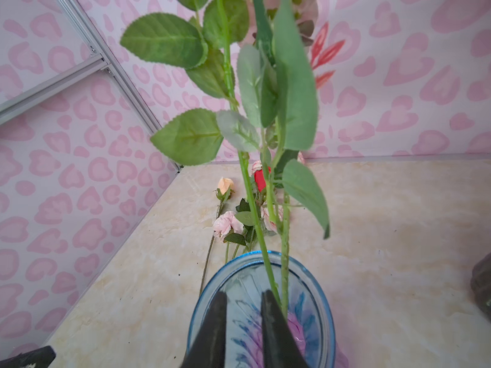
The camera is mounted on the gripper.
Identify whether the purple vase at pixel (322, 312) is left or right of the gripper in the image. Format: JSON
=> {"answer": "right"}
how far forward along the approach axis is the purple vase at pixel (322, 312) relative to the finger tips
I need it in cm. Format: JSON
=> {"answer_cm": 1.8}
